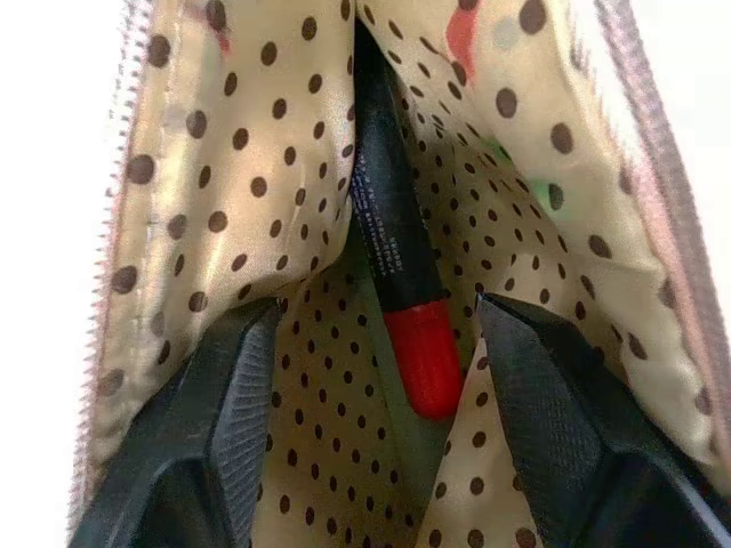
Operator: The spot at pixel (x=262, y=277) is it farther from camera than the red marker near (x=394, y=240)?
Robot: nope
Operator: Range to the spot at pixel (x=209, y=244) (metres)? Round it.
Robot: 0.07
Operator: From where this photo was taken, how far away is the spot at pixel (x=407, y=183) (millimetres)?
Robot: 125
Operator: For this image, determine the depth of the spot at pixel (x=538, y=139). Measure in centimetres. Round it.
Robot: 6
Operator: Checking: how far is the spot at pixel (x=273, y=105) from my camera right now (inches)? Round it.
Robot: 3
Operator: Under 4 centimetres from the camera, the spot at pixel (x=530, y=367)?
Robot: nope
